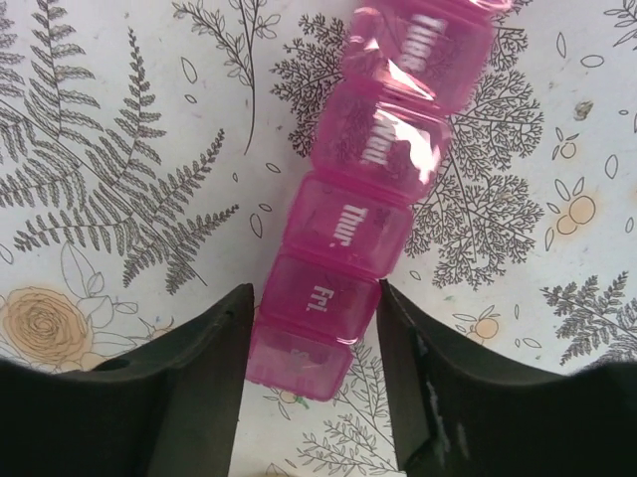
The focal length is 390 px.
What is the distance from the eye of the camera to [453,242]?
15.3 centimetres

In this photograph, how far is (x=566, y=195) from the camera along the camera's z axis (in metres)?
0.146

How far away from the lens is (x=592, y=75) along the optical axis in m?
0.132

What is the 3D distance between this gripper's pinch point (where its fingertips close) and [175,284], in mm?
60

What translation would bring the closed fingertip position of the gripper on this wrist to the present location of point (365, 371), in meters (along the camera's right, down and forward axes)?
(0.022, 0.038, 0.026)

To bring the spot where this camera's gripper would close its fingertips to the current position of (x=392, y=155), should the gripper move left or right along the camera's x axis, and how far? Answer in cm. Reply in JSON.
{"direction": "right", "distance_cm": 2.4}

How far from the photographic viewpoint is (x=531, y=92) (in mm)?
134

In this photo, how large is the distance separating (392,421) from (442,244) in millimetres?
69

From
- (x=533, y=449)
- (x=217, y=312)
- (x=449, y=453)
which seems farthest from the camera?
(x=217, y=312)

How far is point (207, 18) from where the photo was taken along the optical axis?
128 millimetres

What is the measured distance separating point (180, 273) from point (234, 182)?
4.5 centimetres

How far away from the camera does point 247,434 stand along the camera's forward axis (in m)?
0.190

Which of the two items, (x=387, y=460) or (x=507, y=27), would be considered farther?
(x=387, y=460)

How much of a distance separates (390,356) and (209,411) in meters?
0.058

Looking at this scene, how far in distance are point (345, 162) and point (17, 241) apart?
13.8cm

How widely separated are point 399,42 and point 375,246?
0.205ft

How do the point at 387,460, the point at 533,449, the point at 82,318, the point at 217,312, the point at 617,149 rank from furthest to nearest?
the point at 387,460 → the point at 82,318 → the point at 617,149 → the point at 217,312 → the point at 533,449

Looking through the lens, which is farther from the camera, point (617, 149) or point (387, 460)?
point (387, 460)

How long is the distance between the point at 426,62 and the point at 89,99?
4.56 inches

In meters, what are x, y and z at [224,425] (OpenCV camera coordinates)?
(-0.026, 0.050, 0.106)

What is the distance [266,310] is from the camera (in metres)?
0.139

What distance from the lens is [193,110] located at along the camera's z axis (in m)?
0.138

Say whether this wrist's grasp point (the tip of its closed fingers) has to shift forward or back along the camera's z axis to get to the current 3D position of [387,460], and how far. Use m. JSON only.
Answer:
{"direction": "forward", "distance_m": 0.044}

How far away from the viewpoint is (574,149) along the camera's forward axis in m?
0.140

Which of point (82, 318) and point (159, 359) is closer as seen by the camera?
point (159, 359)

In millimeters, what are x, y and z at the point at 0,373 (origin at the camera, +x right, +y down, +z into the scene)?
(-31, 13, 38)

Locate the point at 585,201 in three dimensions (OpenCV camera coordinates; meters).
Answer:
(0.101, -0.016, 0.146)
